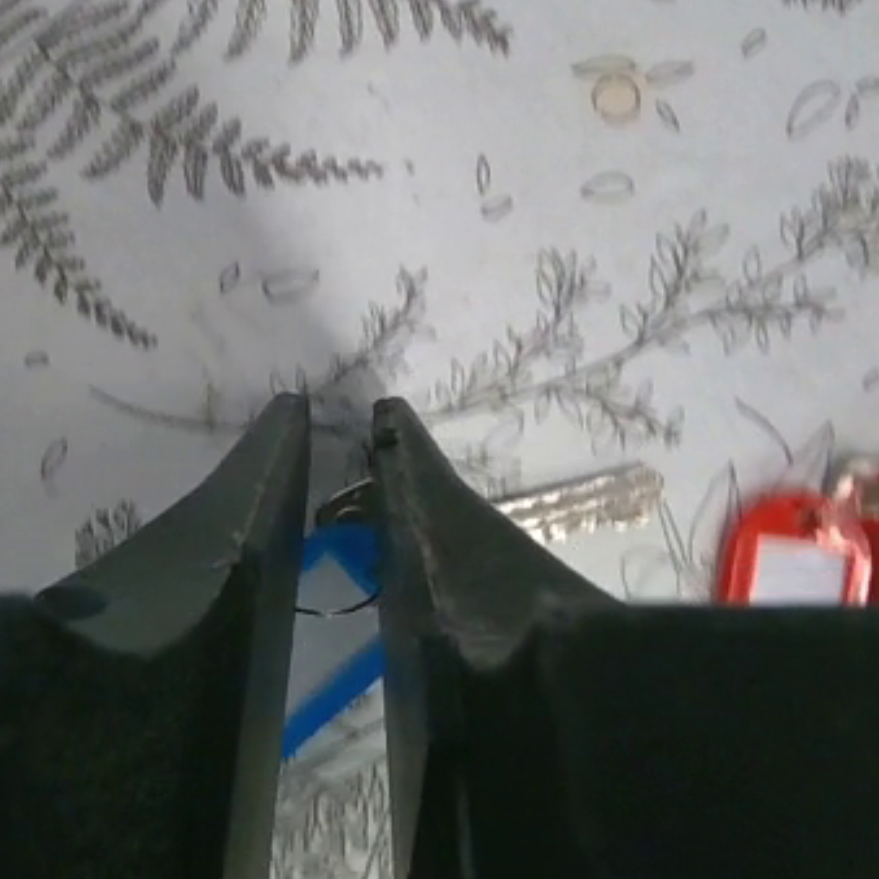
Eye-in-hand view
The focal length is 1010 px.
In a right-to-left scan of the image, is the red-tagged key @ column 797, row 550 met after or before the midpoint? Answer in JSON.
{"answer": "before"}

If a curtain were drawn across the photo starting from the right edge, would the red-tagged key @ column 797, row 550 be hidden before the centre is? Answer in JSON.
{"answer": "yes"}

